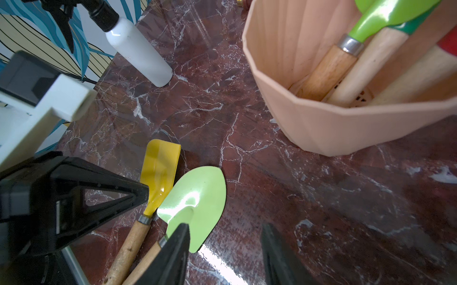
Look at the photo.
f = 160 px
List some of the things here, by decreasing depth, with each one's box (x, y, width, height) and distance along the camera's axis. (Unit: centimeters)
1. yellow garden shovel: [103, 139, 78, 146]; 24.4 cm
2. white spray bottle: [82, 0, 91, 87]; 24.2 cm
3. light green garden trowel: [123, 166, 104, 119]; 21.4 cm
4. pink plastic pot: [243, 0, 214, 156]; 16.4 cm
5. light green garden trowel: [297, 0, 143, 101]; 10.7 cm

